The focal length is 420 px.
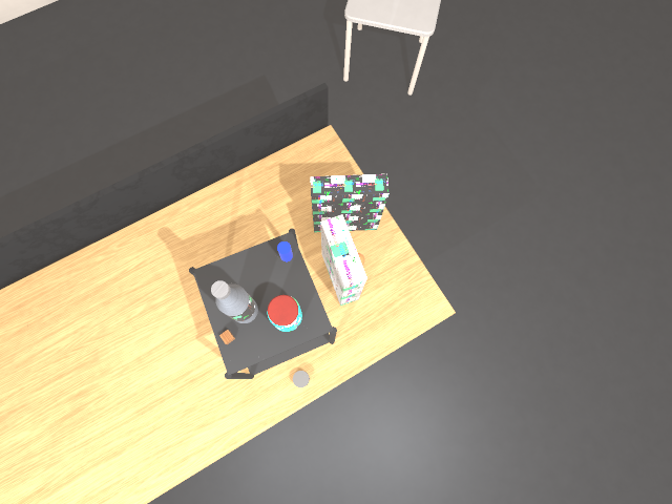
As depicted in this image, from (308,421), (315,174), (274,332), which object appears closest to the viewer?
(274,332)

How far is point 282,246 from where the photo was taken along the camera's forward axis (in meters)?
0.928

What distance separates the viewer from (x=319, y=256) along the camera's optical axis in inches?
50.78

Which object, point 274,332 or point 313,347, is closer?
point 274,332

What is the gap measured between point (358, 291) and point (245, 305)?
15.11 inches

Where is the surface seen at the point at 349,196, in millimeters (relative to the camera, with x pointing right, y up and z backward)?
(33, 139, -1067)

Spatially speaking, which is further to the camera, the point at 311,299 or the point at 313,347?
the point at 313,347

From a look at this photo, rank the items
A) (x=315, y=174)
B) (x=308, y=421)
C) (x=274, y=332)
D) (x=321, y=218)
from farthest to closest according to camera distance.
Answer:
(x=308, y=421), (x=315, y=174), (x=321, y=218), (x=274, y=332)

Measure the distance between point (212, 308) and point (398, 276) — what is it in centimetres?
57.1

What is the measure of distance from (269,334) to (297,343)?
2.60 inches

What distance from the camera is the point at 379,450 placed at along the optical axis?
1.899m

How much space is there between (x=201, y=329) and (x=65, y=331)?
0.384 metres

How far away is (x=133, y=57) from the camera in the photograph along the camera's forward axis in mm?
2477

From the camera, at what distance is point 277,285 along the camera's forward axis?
38.04 inches

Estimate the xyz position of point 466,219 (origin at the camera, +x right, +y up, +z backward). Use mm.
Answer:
(687, 168, -2228)

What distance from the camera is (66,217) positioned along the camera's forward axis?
117.6cm

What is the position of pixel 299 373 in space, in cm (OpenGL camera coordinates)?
(-9.9, -33.2, -116.1)

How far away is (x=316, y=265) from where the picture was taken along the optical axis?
128.2cm

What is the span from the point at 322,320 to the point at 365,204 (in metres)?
0.346

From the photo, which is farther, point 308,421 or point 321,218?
point 308,421

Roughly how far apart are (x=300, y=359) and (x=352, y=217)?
428 millimetres

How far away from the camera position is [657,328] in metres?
2.085

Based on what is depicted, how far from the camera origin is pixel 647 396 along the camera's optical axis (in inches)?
78.38
